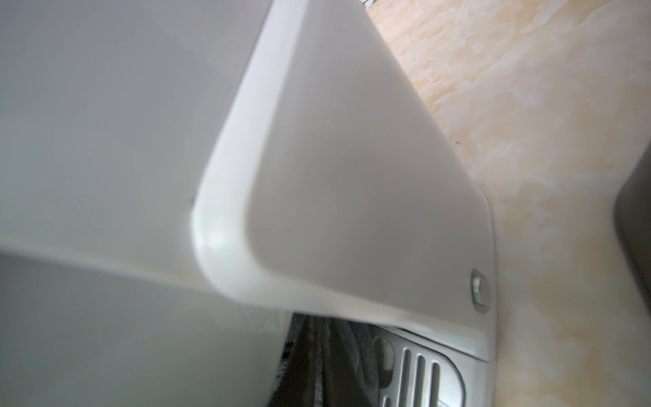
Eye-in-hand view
distance from camera to point column 392, row 25?
(A) 1.8 inches
(B) 6.8 inches
(C) 13.3 inches
(D) 3.4 inches
-> C
Give me the range from the camera to point column 488, row 96.
(A) 4.1 inches
(B) 8.0 inches
-> B
Compute the norm of the vector from point column 488, row 96 to point column 488, row 137.
(A) 3.2 inches
(B) 0.8 inches
(C) 1.6 inches
(D) 0.4 inches
-> C
Checking: how far is point column 488, row 137 from my camera right now?
(A) 7.5 inches
(B) 3.7 inches
-> A
Say the depth of point column 586, row 306.
(A) 5.0 inches
(B) 2.4 inches
-> A
